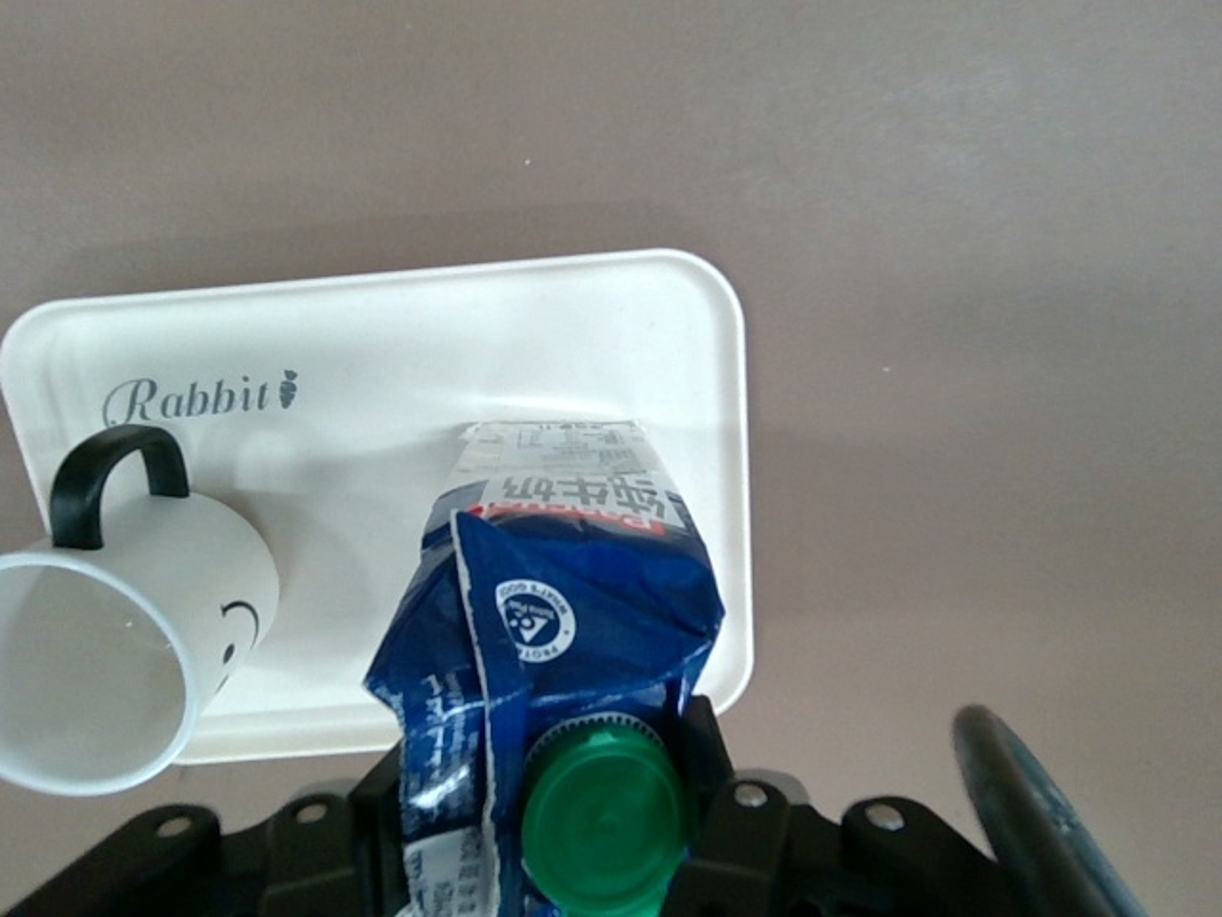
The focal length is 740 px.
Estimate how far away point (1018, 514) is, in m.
0.340
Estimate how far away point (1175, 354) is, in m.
0.321
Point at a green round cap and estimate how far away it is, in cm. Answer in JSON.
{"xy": [604, 822], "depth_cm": 13.0}
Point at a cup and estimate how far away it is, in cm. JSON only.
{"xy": [125, 629], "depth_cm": 32.1}
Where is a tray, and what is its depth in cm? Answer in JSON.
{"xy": [316, 400], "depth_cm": 31.4}
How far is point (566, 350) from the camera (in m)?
0.309
